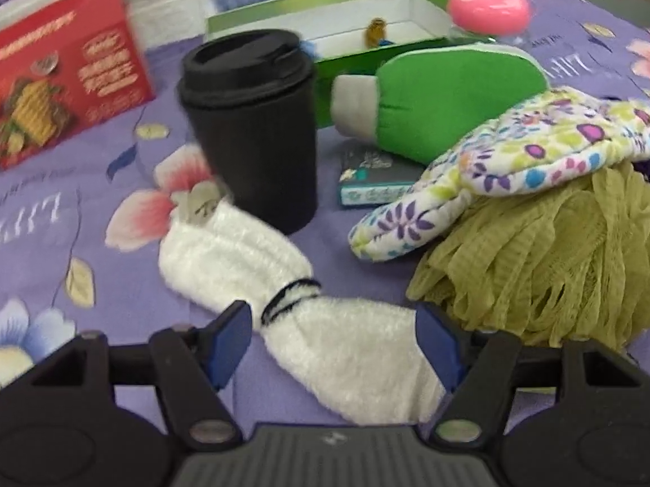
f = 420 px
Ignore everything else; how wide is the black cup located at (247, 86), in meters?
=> 0.073 m
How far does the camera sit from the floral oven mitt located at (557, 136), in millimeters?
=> 144 mm
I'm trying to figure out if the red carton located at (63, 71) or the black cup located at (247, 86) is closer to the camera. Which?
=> the black cup
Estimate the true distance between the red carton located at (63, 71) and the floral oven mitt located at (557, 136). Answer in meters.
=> 0.485 m
